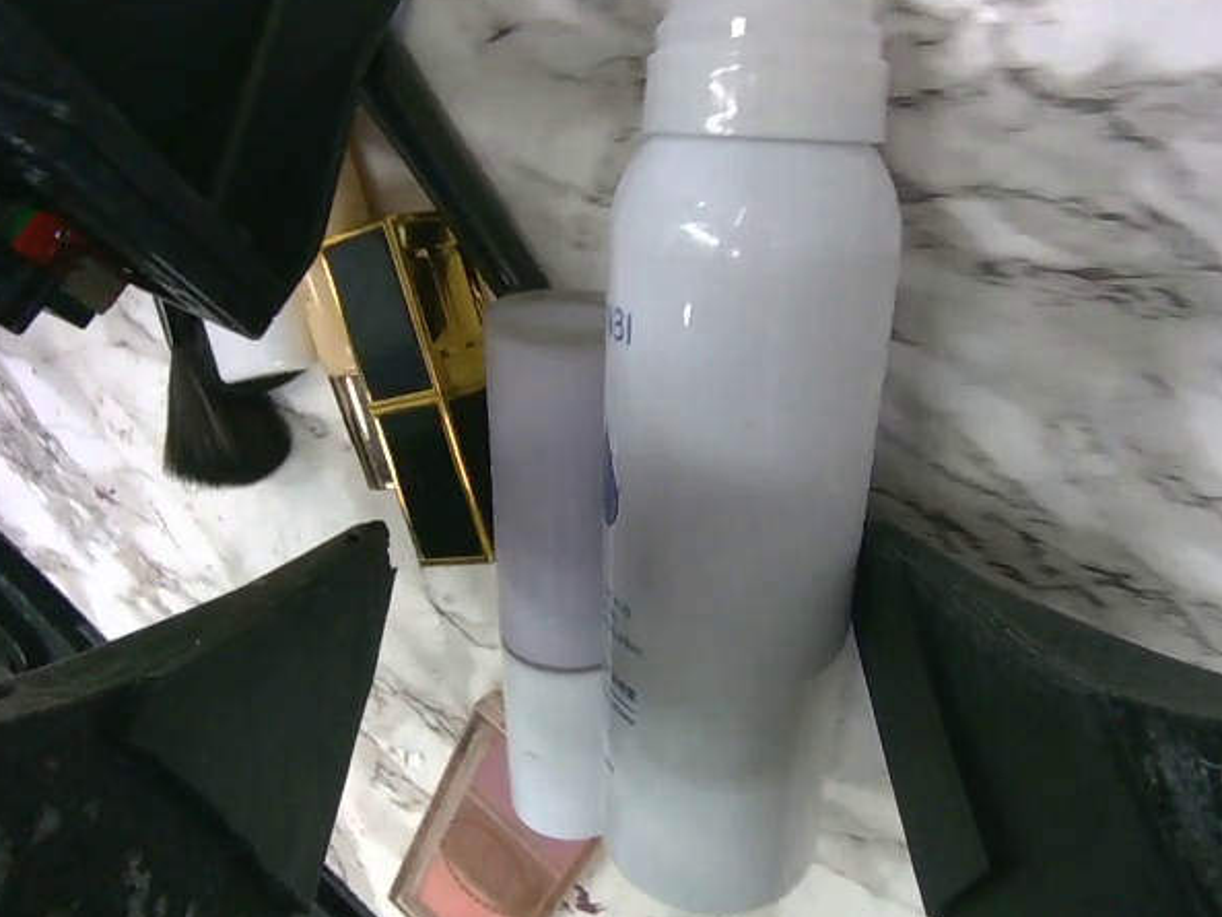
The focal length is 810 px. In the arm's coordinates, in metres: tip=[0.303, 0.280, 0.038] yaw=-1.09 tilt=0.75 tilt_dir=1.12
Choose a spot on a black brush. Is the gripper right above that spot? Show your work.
Black brush: pixel (227, 433)
Spot straight below the gripper: (621, 544)
Gap right in the picture: about -0.127 m
Gap up in the picture: about 0.003 m
Picture right, in the arm's axes = (cos(yaw), sin(yaw)) = (cos(-1.09), sin(-1.09)) = (0.462, -0.887)
Picture up, in the arm's axes = (-sin(yaw), cos(yaw)) = (0.887, 0.462)
Move = gap right * picture right + gap up * picture up = -0.127 * (0.462, -0.887) + 0.003 * (0.887, 0.462) = (-0.056, 0.114) m
Target = tip + move = (0.303, 0.280) + (-0.056, 0.114) = (0.247, 0.394) m
Distance to move = sqrt((-0.056)^2 + 0.114^2) = 0.127 m
Lined up (within 0.02 m)? 0.127 >= 0.02, so no
